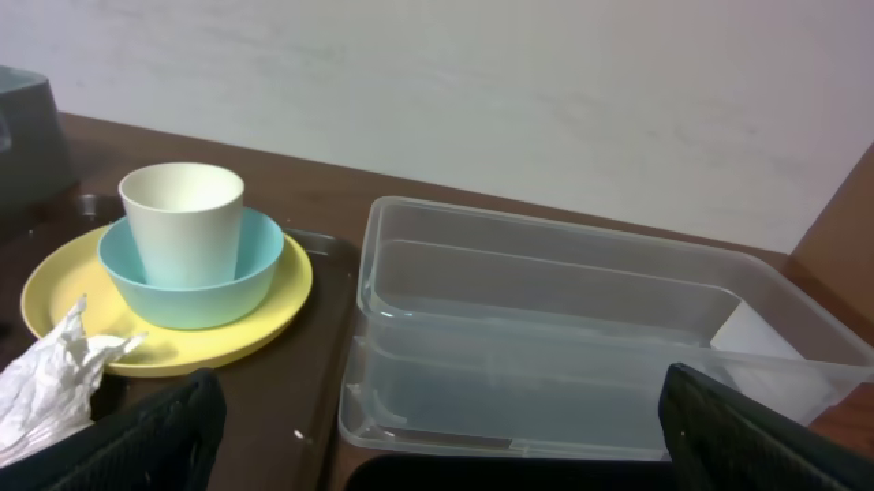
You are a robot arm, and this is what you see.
If the camera swivels sideways, in which direction, left or right, does the light blue bowl at 205,307 get centred before it is lost?
a) left
b) right
a)
Cutting the print down the middle and keeping only the left piece, would you still have most of the cup?
a) no
b) yes
b)
Which side edge, right or left, would the cup leave the frame through if it took the shortest horizontal path out?
a) left
b) right
a)
Pushing the yellow plate at 174,352 from its left side in the image, would it travel toward the middle or the edge of the photo?
a) the middle
b) the edge
a)
Would the yellow plate at 174,352 get closer to the centre if the camera's view shifted left?
a) no
b) yes
b)
